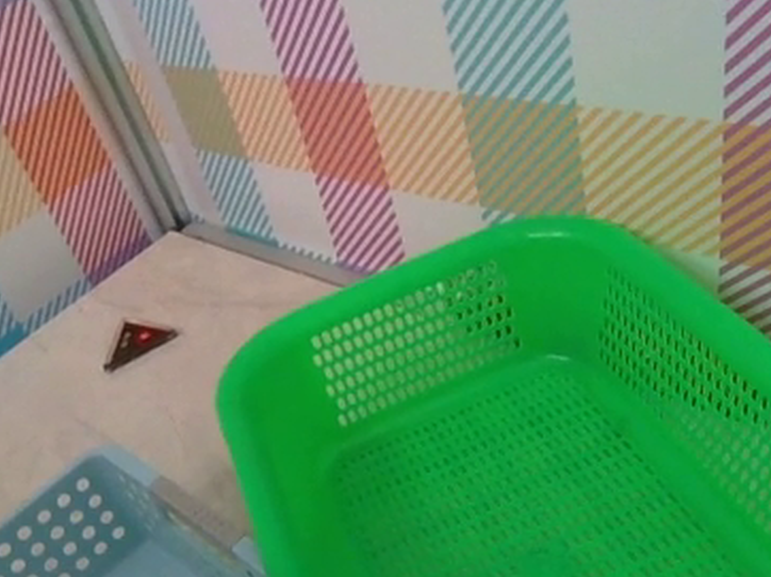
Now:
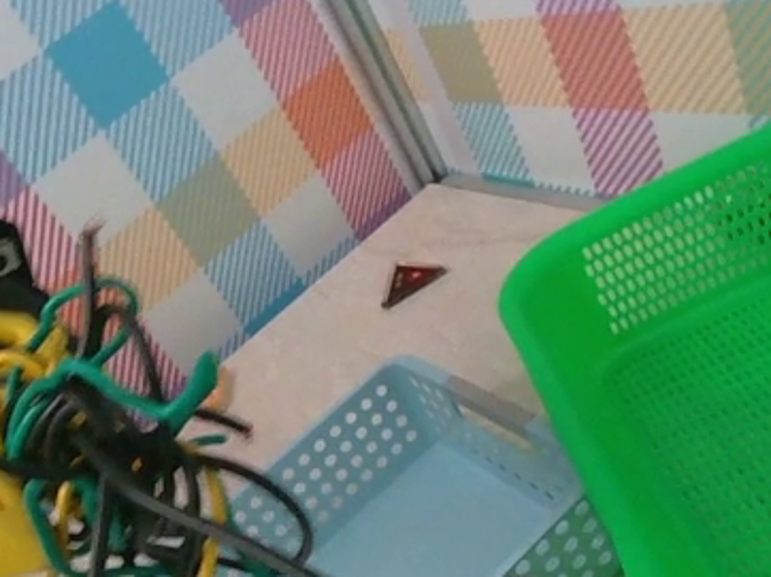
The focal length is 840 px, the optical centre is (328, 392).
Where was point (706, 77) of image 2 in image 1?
[442, 165]
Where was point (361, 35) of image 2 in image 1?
[98, 63]
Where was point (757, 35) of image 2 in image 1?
[490, 131]
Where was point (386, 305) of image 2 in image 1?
[109, 368]
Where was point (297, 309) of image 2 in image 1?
[10, 362]
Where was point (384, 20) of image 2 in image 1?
[125, 51]
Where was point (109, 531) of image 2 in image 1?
moved
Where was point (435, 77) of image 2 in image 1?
[179, 120]
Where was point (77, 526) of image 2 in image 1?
moved
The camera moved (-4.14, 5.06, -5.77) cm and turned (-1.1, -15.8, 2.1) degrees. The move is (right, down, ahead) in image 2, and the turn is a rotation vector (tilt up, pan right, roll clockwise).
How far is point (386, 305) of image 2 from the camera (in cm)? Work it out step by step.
In image 1: (109, 368)
Lens distortion: small
Without the rotation = (109, 368) rotated by (1.1, 15.8, -2.1) degrees = (344, 356)
Disparity in y = 356 − 305 = 51 px
Pixels from centre = 356 − 392 = -36 px
Depth = (focal length × move down − pixels from centre × move ahead) / disparity = (840 × 5.06 − (-36) × (-5.77)) / 51 = (4250.4 − 207.72) / 51 = 4042.68 / 51 = 79.3 cm
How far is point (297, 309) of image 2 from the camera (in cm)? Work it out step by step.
In image 1: (10, 362)
Lens distortion: small
Without the rotation = (10, 362) rotated by (1.1, 15.8, -2.1) degrees = (254, 355)
Disparity in y = 355 − 309 = 46 px
Pixels from centre = 355 − 392 = -37 px
Depth = (focal length × move down − pixels from centre × move ahead) / disparity = (840 × 5.06 − (-37) × (-5.77)) / 46 = (4250.4 − 213.49) / 46 = 4036.91 / 46 = 87.8 cm
